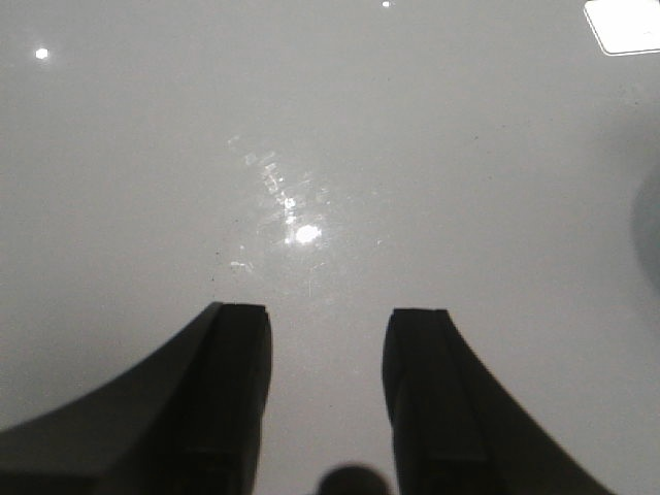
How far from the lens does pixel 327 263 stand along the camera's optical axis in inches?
13.96

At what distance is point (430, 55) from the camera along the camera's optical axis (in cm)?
45.5

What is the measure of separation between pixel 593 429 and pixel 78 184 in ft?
1.305

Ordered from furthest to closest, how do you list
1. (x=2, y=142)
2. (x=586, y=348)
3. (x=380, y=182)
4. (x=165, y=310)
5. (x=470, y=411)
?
(x=2, y=142), (x=380, y=182), (x=165, y=310), (x=586, y=348), (x=470, y=411)

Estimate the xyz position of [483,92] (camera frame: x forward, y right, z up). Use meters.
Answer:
(0.428, 0.128, 0.111)

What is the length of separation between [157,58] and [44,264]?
217mm

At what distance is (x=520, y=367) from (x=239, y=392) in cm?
26.7

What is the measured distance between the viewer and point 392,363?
0.106m

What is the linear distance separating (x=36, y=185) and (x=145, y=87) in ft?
0.410

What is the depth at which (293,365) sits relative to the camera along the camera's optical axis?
32.0 cm

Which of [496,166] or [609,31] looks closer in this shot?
[496,166]

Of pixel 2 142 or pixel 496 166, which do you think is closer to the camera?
pixel 496 166

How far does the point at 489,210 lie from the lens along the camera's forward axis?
36.8cm

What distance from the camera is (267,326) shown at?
0.365ft

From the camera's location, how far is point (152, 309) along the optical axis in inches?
13.61

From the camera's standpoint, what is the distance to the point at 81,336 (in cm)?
33.9

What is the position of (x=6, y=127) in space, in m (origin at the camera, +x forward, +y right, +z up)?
(0.443, -0.282, 0.085)

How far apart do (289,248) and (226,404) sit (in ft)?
0.919

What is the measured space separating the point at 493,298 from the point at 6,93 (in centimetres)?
45.6

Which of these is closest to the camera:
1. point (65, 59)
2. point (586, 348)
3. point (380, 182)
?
point (586, 348)

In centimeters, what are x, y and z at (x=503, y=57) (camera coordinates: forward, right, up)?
(44.7, 15.2, 14.7)

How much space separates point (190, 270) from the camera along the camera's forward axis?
35.9 centimetres
